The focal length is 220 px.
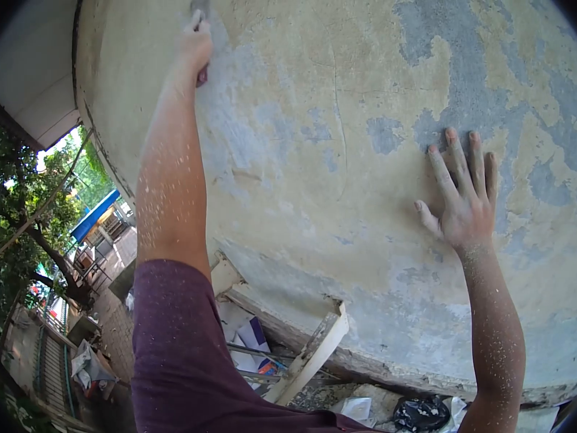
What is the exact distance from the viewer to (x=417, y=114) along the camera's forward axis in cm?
20.6

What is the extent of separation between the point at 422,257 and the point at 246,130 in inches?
15.45

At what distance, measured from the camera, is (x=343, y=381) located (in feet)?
5.348

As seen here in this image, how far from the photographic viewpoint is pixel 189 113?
22.3 centimetres

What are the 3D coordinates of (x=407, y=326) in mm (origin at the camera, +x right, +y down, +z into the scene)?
(343, 315, 514)

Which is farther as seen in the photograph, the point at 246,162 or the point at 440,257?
the point at 246,162

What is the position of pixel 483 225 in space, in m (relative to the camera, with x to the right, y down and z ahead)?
(0.243, 0.011, 0.197)

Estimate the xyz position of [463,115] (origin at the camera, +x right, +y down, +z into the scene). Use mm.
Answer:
(194, -113, 169)

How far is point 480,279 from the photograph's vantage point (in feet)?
0.630

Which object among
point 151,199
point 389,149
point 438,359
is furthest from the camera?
point 438,359

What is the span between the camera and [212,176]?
0.576 m

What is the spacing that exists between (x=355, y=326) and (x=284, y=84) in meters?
0.787

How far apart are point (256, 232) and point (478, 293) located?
1.808 ft

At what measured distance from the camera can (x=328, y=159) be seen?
327mm

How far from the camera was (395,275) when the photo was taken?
411 millimetres

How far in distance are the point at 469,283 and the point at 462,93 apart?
23.2 centimetres

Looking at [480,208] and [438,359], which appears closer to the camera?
[480,208]

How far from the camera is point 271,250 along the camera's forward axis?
2.166 feet

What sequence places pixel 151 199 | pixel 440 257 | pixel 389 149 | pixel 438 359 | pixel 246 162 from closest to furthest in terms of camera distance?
pixel 151 199
pixel 389 149
pixel 440 257
pixel 246 162
pixel 438 359

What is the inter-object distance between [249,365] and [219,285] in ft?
3.075

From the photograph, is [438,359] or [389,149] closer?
[389,149]

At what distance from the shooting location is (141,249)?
0.180 metres

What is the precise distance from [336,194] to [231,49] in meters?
0.307
